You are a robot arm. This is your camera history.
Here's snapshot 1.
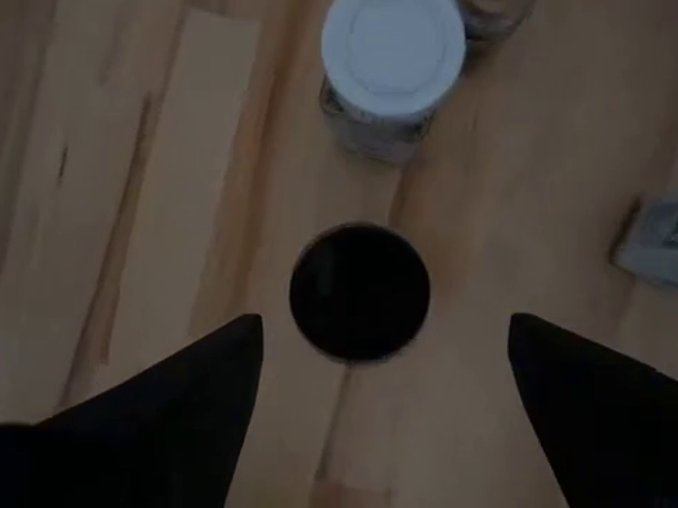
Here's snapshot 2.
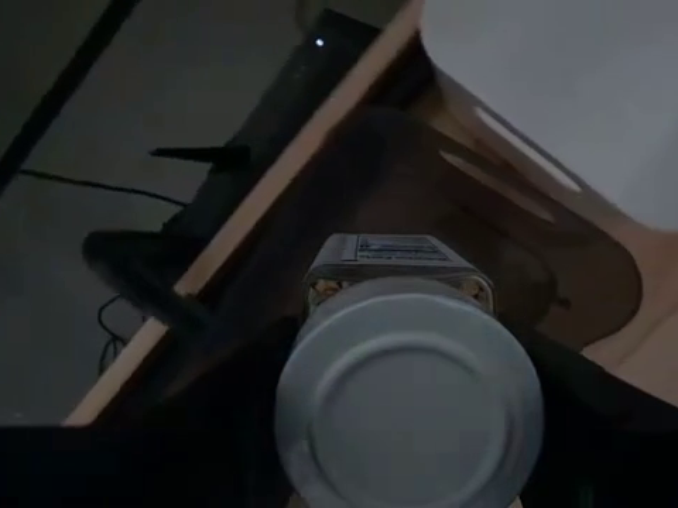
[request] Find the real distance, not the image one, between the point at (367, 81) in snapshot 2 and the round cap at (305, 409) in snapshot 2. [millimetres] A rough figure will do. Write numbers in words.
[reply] two hundred fifteen millimetres
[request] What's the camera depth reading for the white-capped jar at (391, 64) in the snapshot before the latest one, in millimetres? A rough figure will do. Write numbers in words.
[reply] one hundred forty-four millimetres
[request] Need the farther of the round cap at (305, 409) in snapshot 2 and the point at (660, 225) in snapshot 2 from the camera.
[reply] the point at (660, 225) in snapshot 2
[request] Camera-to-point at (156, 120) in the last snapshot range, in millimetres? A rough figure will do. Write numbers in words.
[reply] one thousand two hundred fourteen millimetres
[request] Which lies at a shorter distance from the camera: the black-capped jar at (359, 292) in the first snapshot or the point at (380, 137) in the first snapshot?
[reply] the black-capped jar at (359, 292) in the first snapshot
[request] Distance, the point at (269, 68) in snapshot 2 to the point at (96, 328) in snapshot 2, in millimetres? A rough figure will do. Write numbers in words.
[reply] eight hundred forty millimetres
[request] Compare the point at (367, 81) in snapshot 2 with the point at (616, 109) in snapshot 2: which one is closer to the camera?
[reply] the point at (616, 109) in snapshot 2
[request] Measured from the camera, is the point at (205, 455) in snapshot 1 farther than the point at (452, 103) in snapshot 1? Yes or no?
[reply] no
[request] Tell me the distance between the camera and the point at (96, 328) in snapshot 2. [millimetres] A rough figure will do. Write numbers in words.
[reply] one thousand two hundred sixty-eight millimetres
